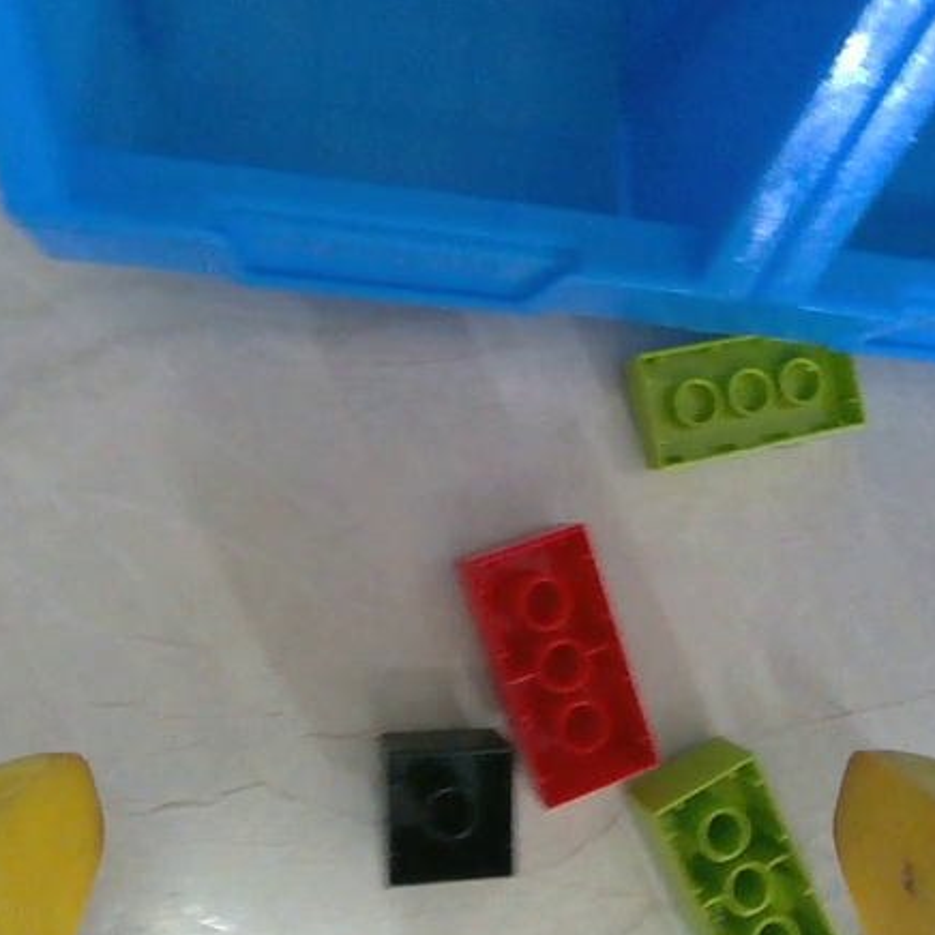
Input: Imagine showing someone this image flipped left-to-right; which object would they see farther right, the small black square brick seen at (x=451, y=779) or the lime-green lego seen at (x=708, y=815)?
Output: The small black square brick
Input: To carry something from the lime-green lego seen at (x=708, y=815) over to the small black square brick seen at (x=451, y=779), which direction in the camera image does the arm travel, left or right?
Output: Left
